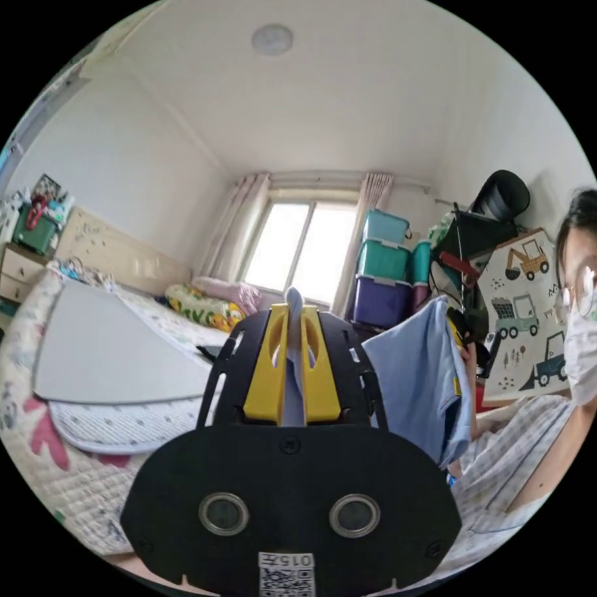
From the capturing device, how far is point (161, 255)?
275.0 centimetres

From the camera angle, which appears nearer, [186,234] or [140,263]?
[140,263]

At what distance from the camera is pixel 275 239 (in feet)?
11.339

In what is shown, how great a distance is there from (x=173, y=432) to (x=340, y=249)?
306.1 cm

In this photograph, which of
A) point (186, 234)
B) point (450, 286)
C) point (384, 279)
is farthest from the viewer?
point (186, 234)

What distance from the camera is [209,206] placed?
342.0cm

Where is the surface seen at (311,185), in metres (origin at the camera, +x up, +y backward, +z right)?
(2.269, -3.294, 0.280)

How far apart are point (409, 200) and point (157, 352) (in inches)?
148.31

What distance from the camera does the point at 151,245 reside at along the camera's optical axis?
2506mm

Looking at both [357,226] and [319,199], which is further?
[319,199]

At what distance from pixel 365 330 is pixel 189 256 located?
3540 millimetres

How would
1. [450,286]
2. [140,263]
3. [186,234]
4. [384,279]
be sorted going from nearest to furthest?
[450,286] < [384,279] < [140,263] < [186,234]

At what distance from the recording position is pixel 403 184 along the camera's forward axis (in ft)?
8.965

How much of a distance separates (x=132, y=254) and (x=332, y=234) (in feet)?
11.284

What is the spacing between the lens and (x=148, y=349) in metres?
0.583

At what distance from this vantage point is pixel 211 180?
3229mm

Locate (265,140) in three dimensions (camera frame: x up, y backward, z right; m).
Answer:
(2.913, -2.609, -0.592)

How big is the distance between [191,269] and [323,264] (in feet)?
8.893

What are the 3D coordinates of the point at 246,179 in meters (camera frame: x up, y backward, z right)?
(2.714, -3.585, -1.174)

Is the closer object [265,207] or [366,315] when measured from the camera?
[366,315]

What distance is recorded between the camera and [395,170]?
2671mm

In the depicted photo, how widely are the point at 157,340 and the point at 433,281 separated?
6.176 ft

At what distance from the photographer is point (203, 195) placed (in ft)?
10.410
